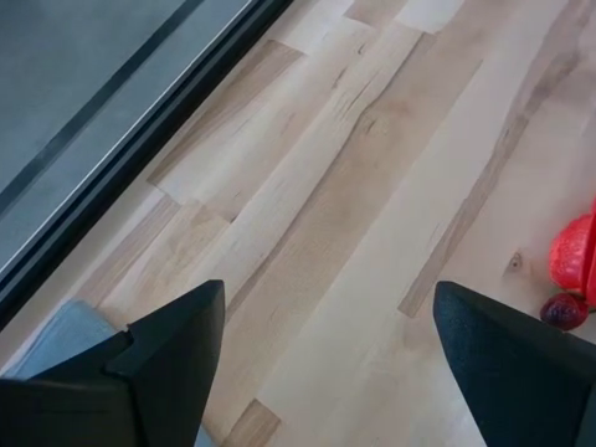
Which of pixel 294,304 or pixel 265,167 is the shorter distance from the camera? pixel 294,304
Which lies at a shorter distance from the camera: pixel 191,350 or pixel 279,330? pixel 191,350
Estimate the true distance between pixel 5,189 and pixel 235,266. 1805 millimetres
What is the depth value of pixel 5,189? 1648 millimetres
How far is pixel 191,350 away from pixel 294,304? 194 millimetres
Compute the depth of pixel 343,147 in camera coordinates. 314 millimetres
